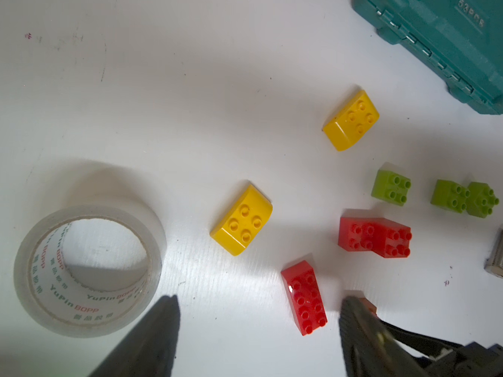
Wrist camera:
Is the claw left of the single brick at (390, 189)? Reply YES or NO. YES
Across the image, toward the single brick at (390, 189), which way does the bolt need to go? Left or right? left
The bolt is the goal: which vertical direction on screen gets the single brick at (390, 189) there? down
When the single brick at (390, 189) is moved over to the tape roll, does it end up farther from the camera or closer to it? closer
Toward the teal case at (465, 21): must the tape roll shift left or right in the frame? right
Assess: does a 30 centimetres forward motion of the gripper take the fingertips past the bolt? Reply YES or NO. YES
